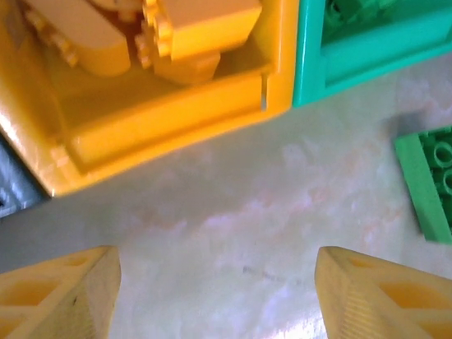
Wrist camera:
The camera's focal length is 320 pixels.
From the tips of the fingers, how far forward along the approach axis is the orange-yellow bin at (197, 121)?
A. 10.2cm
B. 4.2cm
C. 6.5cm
C.
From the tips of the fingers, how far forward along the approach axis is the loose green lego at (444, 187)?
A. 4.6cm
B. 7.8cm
B.
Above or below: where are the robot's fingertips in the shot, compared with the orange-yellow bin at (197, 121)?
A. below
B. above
A.
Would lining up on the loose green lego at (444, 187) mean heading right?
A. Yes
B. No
A.
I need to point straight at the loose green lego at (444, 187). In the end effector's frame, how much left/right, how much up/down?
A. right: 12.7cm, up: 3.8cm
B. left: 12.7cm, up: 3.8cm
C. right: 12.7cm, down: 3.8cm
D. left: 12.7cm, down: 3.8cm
C.
